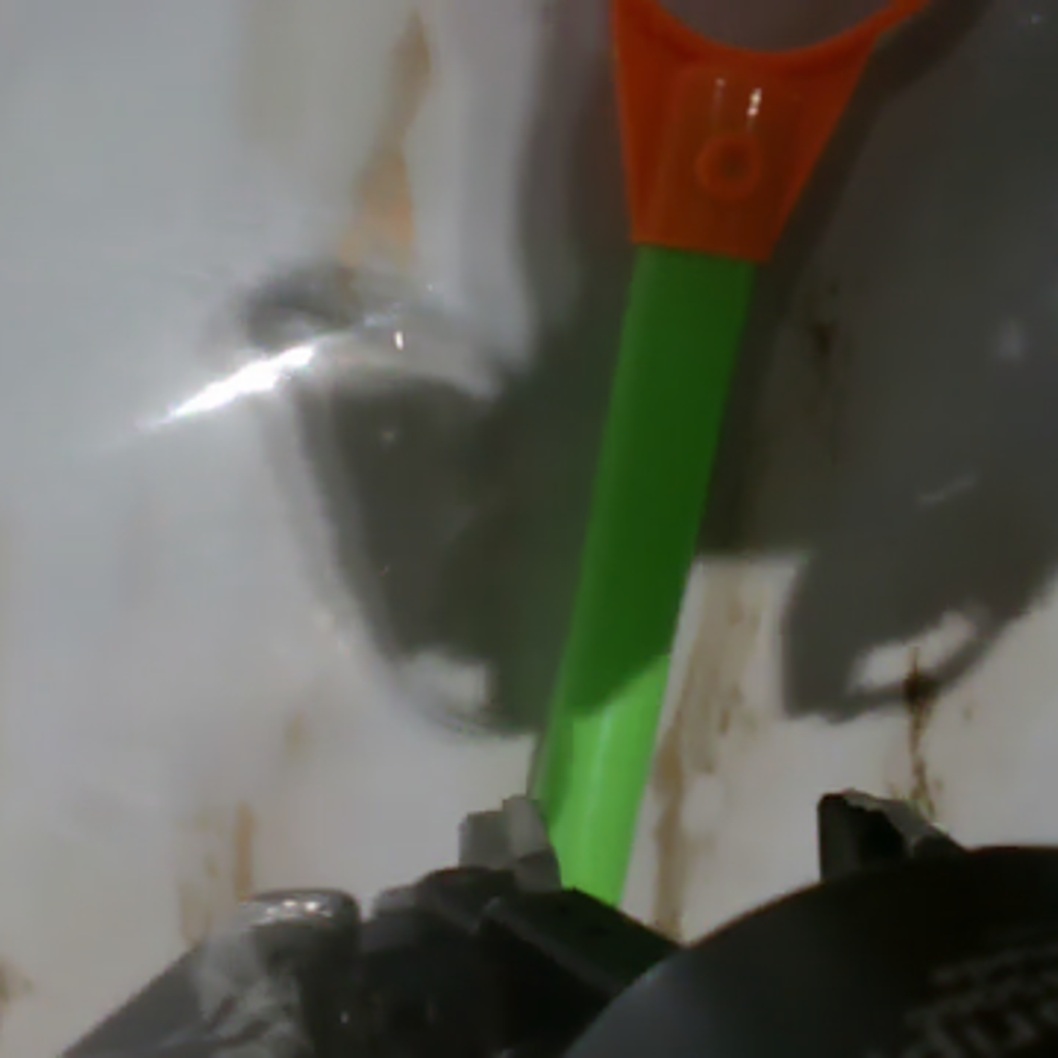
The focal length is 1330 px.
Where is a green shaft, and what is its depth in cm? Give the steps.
Pixel: (689, 289)
Opposite edges: (584, 562), (682, 582)
Apparent span = √((682 − 584)² + (582 − 562)²) = 100 px
True span ≈ 1.7 cm
Depth = focal length × true span ÷ apparent span = 1330 × 1.7 ÷ 100 = 22.6 cm
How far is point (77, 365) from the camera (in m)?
0.235
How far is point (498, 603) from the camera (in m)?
0.251
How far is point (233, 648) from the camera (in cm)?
25.2
